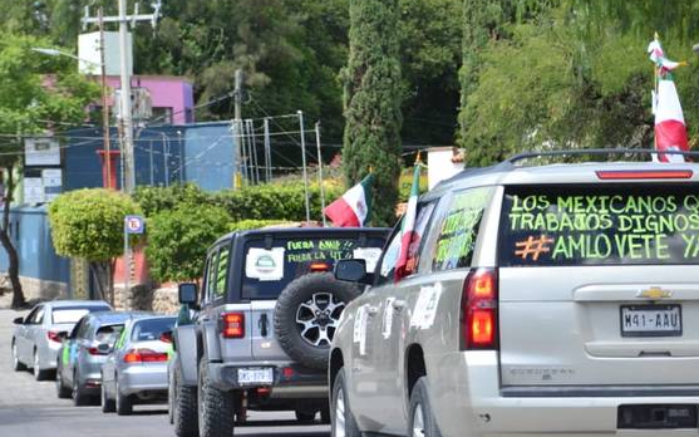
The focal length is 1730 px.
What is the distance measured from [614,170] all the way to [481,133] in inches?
1101

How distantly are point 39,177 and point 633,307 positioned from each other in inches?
2152

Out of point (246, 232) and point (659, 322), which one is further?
point (246, 232)

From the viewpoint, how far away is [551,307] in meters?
9.43

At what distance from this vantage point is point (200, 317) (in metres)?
18.8

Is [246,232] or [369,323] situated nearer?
[369,323]

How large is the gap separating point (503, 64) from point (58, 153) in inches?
1085

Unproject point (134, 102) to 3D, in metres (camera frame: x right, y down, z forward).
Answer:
(-8.12, -4.39, 65.33)

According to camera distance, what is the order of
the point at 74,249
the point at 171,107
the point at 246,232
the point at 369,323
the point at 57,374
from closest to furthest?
1. the point at 369,323
2. the point at 246,232
3. the point at 57,374
4. the point at 74,249
5. the point at 171,107

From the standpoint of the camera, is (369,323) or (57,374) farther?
(57,374)

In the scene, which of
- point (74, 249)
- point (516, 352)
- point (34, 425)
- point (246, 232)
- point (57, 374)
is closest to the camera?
point (516, 352)

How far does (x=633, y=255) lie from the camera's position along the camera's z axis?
9.60 m

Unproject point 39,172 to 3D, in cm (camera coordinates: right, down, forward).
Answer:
(-1116, -165, 6225)

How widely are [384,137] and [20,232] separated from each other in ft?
57.8

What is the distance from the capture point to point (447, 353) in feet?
31.8

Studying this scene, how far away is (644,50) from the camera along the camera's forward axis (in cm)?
2708

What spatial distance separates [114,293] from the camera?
56112 mm

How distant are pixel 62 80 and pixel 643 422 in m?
53.6

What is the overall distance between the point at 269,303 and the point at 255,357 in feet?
1.84

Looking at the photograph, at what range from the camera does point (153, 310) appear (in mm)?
52541

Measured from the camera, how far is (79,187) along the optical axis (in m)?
70.2

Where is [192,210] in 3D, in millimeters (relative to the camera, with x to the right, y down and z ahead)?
(-4743, -247, 52253)

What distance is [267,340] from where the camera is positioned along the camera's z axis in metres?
17.3
